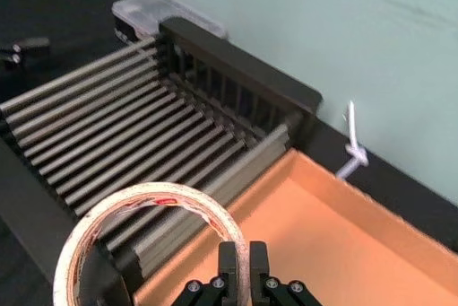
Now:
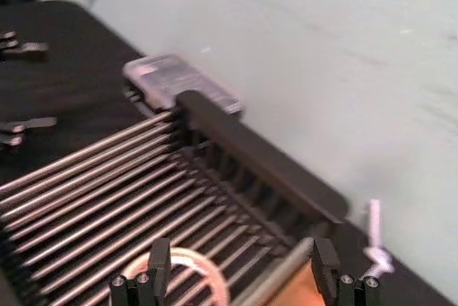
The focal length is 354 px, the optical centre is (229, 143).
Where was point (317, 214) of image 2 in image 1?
[291, 106]
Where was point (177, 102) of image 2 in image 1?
[161, 27]
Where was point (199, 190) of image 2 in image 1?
[189, 107]
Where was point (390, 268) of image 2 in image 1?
[365, 160]
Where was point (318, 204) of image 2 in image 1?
[291, 97]
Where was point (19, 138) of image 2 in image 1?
[18, 57]
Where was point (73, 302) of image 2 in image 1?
[84, 200]
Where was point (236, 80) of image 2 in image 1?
[217, 9]
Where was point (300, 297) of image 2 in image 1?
[284, 187]
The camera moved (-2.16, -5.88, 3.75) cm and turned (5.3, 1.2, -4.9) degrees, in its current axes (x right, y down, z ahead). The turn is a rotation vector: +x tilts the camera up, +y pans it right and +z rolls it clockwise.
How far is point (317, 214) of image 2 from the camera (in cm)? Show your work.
Match in image 1: (291, 106)
Lens distortion: small
With the camera's turn undone = (291, 106) rotated by (-5.3, -1.2, 4.9) degrees = (285, 144)
Disparity in y = 144 - 214 = -70 px
Pixels from centre = 144 - 143 = 1 px
Depth = (focal length * move down - pixels from centre * move ahead) / disparity = (354 * (-5.88) - 1 * 3.75) / (-70) = (-2081.52 - 3.75) / (-70) = -2085.27 / (-70) = 29.8 cm
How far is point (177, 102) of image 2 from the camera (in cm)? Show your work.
Match in image 1: (161, 27)
Lens distortion: small
With the camera's turn undone = (161, 27) rotated by (-5.3, -1.2, 4.9) degrees = (164, 56)
Disparity in y = 56 - 102 = -46 px
Pixels from centre = 56 - 143 = -87 px
Depth = (focal length * move down - pixels from centre * move ahead) / disparity = (354 * (-5.88) - (-87) * 3.75) / (-46) = (-2081.52 - (-326.25)) / (-46) = -1755.27 / (-46) = 38.2 cm
